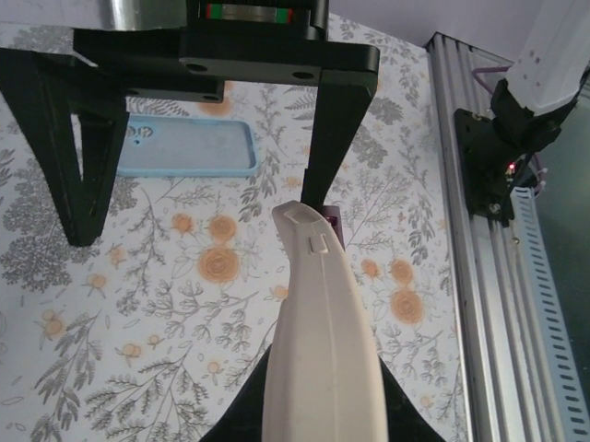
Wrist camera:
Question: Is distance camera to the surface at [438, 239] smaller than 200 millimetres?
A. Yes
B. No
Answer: B.

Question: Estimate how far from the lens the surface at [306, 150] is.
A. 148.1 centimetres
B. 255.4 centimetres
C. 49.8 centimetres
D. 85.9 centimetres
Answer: C.

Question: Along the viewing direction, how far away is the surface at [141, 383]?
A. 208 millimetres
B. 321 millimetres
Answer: B.

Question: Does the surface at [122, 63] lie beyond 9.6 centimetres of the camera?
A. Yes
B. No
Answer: A.

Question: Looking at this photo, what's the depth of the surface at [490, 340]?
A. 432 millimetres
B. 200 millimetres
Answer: A.

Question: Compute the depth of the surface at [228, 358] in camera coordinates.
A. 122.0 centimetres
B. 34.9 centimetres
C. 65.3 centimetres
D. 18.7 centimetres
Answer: B.

